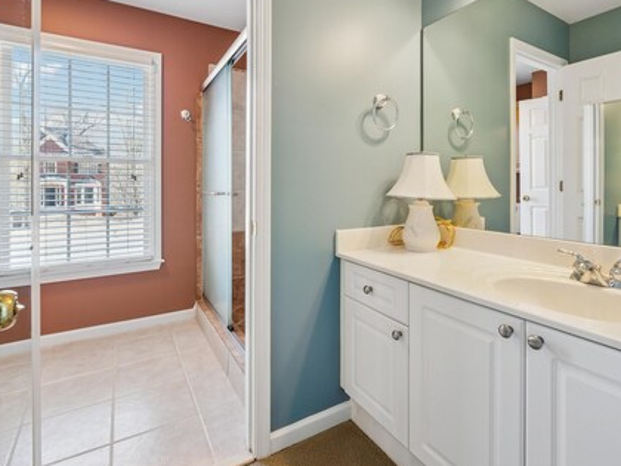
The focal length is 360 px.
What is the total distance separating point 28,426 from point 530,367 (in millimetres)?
1429

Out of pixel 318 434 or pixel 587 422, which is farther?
pixel 318 434

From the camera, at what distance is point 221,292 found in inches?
105

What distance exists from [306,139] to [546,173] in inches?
40.9

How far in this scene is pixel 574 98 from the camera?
1281mm

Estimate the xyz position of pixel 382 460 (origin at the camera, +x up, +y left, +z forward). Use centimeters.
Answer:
(-93, -31, 155)

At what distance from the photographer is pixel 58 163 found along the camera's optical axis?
266cm

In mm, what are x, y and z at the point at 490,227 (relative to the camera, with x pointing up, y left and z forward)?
(34, -876, 1660)

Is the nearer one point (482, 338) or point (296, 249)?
point (482, 338)

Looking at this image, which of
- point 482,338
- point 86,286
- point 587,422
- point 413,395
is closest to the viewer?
point 587,422

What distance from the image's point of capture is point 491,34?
1.55 m

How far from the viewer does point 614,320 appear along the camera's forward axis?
42.1 inches

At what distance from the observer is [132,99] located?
9.14 feet

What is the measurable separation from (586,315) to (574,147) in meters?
0.65

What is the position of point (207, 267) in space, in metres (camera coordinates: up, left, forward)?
(-0.25, 0.80, 3.01)

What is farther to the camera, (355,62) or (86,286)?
(86,286)

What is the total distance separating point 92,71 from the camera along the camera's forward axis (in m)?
2.64

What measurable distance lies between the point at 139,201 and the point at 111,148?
0.44 m

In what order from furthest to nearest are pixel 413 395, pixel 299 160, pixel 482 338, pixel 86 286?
pixel 86 286
pixel 299 160
pixel 413 395
pixel 482 338

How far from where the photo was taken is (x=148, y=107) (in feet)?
9.30

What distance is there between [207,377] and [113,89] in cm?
216

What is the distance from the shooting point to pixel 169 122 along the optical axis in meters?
2.90

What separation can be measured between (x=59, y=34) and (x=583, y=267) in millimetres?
3320
